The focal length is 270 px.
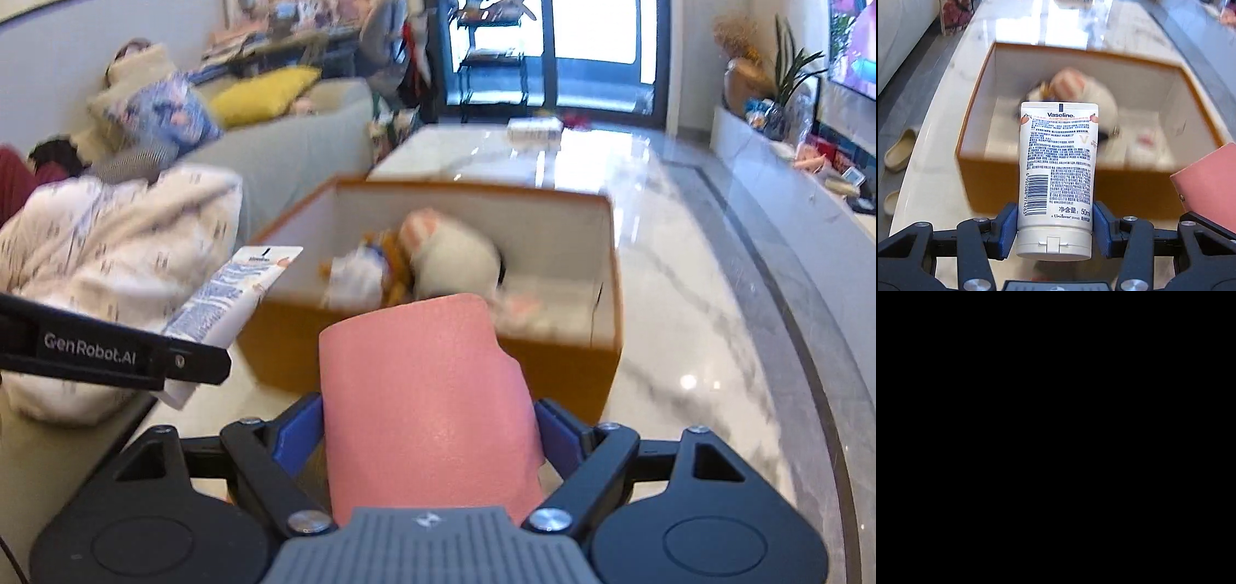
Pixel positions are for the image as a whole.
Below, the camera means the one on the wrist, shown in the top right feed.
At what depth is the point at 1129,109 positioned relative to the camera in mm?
433

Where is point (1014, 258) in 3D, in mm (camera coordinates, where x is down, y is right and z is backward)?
(121, -45, -267)

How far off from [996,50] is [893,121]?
0.744 meters

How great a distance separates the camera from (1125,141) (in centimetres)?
39.5

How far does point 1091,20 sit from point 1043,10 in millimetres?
140

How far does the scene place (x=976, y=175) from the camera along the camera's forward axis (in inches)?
9.03

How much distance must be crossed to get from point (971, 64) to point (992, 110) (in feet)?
0.525

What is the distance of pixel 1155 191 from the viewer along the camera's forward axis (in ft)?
0.839

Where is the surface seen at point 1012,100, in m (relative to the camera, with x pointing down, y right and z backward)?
(-0.071, -0.071, -0.420)

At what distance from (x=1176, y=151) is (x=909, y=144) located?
79.2 cm

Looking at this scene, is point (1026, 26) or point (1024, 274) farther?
point (1026, 26)

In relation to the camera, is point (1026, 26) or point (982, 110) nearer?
point (982, 110)

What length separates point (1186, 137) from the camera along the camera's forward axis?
35.2 cm

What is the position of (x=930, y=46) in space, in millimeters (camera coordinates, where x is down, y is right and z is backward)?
(-518, -662, -1228)

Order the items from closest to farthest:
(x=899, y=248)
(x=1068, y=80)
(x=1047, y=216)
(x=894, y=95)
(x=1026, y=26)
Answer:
(x=899, y=248) → (x=1047, y=216) → (x=1068, y=80) → (x=1026, y=26) → (x=894, y=95)

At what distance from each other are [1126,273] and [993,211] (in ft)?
0.763

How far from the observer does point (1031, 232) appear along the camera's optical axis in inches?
4.94

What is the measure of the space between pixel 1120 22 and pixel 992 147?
0.618m

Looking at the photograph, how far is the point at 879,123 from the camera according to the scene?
858mm

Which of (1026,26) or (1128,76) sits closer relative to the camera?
(1128,76)

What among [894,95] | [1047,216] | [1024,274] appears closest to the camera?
[1047,216]

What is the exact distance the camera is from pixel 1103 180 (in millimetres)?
238

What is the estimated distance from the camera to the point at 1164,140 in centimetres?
40.4
